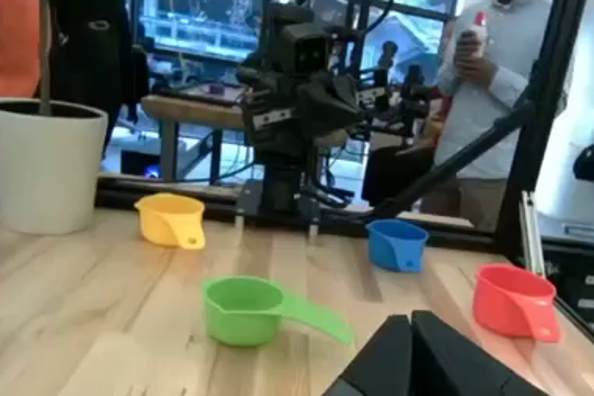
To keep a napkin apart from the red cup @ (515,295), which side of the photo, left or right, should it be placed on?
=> Left.
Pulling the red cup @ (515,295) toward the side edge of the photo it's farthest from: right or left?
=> Left.
